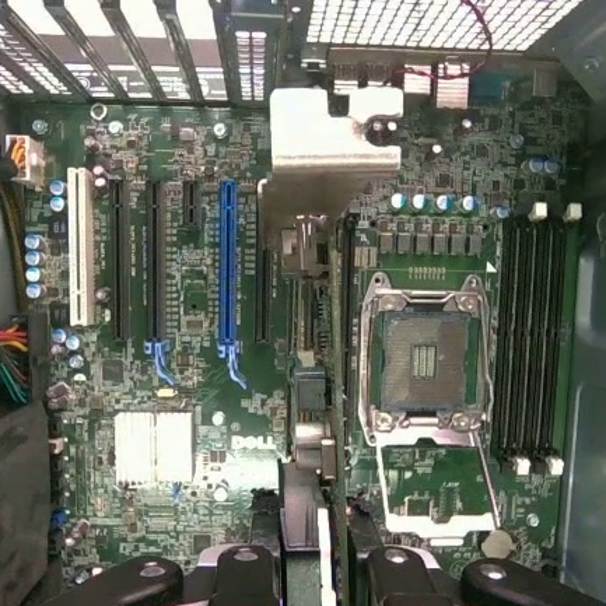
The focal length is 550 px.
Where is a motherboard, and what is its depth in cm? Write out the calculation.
Position in the image: (189, 420)
Endpoints: (54, 344), (571, 323)
Size in pixels = √((571 − 54)² + (344 − 323)²) = 517 px
Physical size ≈ 30.4 cm
Depth = focal length × physical size / size in pixels = 550 × 30.4 / 517 = 32.3 cm
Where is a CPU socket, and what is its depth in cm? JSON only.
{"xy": [426, 356], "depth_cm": 32.6}
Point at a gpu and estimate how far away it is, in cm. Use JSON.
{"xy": [307, 553], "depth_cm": 12.2}
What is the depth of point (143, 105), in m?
0.308
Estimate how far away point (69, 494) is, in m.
0.327
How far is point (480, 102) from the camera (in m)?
0.313
